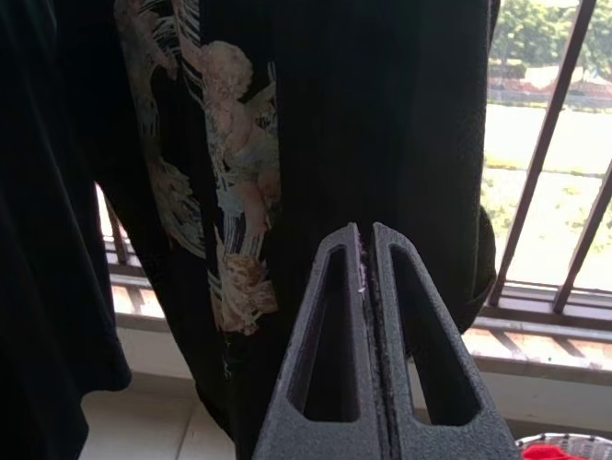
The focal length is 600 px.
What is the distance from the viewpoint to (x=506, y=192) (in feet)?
3.498

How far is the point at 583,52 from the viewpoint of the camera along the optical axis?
2.948 feet

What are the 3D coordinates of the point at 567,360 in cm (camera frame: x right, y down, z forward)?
(50.0, 24.9, 112.2)

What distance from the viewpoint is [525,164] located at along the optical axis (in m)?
1.024

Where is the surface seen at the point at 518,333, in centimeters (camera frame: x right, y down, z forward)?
(42.2, 20.4, 117.2)

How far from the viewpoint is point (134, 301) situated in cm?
120.2

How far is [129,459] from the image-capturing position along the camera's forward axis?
1.242 metres

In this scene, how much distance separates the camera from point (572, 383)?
3.737 feet

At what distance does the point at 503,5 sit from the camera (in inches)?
34.18

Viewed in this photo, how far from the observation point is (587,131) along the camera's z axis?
97.4 cm

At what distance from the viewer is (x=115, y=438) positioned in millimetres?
1278
